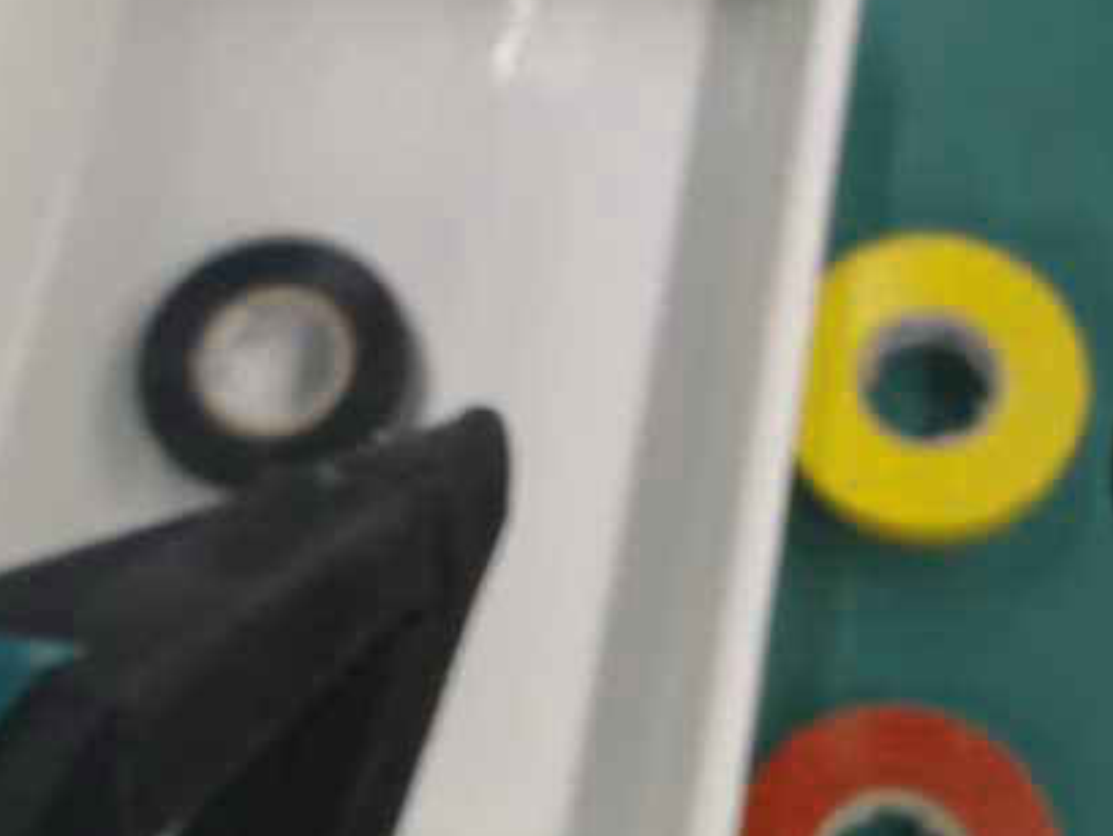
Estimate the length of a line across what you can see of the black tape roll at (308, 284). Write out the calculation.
True span ≈ 6.4 cm
Edge pixels: (142, 395), (402, 315)
Span in the image = √((402 - 142)² + (395 - 315)²) = 272 px
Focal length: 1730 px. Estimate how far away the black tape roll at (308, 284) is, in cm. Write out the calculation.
Distance from the camera = focal length × true span / span in the image = 1730 × 6.4 / 272 = 40.7 cm
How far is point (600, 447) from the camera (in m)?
0.43
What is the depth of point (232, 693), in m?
0.10
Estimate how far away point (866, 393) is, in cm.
43.0
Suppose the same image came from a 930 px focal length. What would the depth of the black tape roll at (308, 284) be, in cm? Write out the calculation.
Distance from the camera = focal length × true span / span in the image = 930 × 6.4 / 272 = 21.9 cm
